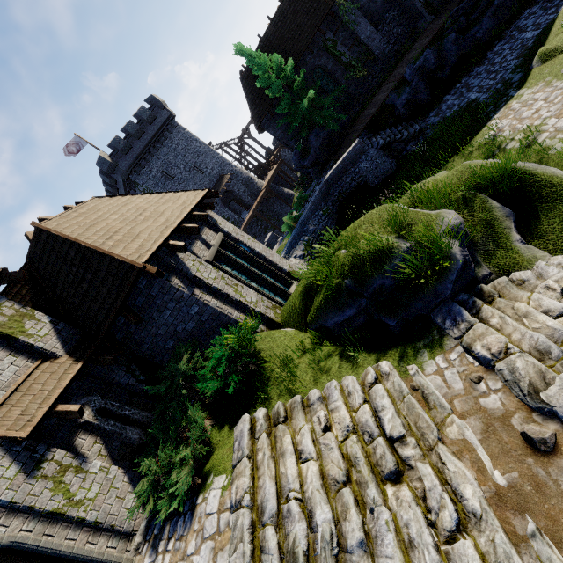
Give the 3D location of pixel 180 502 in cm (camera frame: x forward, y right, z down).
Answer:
(496, -178, 390)

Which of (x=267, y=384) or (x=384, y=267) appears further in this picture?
(x=267, y=384)

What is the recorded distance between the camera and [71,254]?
7.57 metres

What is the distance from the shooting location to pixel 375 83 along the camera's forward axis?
22.1 metres

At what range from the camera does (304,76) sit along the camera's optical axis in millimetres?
22109

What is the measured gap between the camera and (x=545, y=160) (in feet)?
26.3

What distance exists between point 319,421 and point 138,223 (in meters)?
7.61

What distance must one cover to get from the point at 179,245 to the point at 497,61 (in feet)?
55.9

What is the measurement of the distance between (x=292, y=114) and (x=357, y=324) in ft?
65.3

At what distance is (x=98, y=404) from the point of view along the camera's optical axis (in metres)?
6.99

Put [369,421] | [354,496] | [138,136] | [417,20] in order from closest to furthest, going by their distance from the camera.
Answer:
[354,496], [369,421], [417,20], [138,136]

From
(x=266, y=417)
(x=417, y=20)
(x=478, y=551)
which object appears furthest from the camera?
(x=417, y=20)

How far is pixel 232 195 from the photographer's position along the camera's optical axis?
38.8 meters

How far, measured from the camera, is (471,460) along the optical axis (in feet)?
11.9

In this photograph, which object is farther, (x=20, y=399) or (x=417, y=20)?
(x=417, y=20)

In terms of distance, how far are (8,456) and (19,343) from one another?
2680mm

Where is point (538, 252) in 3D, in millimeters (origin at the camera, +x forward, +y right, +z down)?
(5570, 5092, -566)

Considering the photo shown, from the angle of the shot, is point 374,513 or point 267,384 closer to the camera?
point 374,513

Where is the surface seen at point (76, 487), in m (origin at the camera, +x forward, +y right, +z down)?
(5.66, -4.11, 4.14)

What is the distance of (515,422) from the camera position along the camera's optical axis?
11.8 ft

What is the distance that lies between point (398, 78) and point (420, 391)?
2022cm

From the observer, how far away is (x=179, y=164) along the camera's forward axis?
3538 cm

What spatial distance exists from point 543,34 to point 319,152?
1265 cm
